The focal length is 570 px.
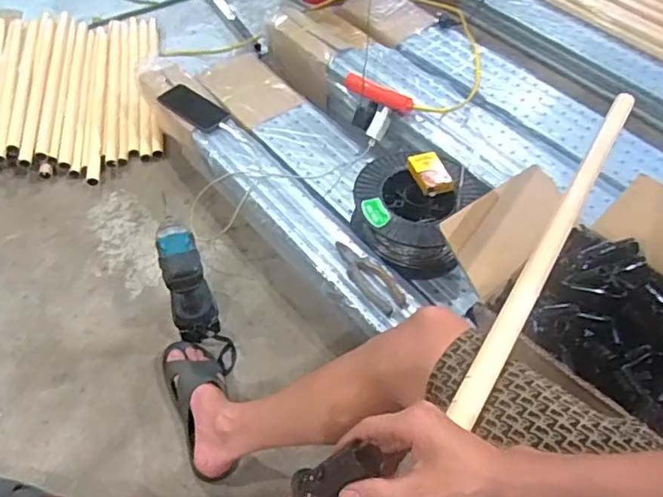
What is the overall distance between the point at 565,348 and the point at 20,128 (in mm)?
1195

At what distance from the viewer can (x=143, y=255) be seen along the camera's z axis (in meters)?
1.175

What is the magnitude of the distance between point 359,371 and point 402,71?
3.165 ft

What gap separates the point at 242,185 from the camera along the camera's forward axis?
43.83 inches

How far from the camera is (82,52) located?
57.80 inches

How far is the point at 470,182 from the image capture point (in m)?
1.067

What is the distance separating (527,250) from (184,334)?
60.9 centimetres

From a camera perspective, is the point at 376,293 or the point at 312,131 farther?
the point at 312,131

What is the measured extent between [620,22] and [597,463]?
1.508m

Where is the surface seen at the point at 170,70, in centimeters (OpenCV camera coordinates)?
(-36.6, -40.5, 128.6)

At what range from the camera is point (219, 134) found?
1.168 meters

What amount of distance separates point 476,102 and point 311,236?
0.622 metres

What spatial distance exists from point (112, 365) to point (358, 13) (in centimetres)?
113.6

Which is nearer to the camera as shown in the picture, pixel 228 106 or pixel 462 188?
pixel 462 188

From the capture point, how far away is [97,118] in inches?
53.62

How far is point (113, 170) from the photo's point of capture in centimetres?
129.6

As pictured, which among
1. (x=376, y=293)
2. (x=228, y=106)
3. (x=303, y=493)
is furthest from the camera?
(x=228, y=106)

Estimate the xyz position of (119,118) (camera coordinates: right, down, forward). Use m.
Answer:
(-0.517, -0.317, 1.378)

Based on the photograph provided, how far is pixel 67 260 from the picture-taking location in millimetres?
1161

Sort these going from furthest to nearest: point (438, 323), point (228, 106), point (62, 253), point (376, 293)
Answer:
point (228, 106) > point (62, 253) > point (376, 293) > point (438, 323)

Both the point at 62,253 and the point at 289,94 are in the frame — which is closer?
the point at 62,253

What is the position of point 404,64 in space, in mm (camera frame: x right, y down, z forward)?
(186, -468, 1448)

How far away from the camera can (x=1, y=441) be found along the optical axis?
93.2 cm
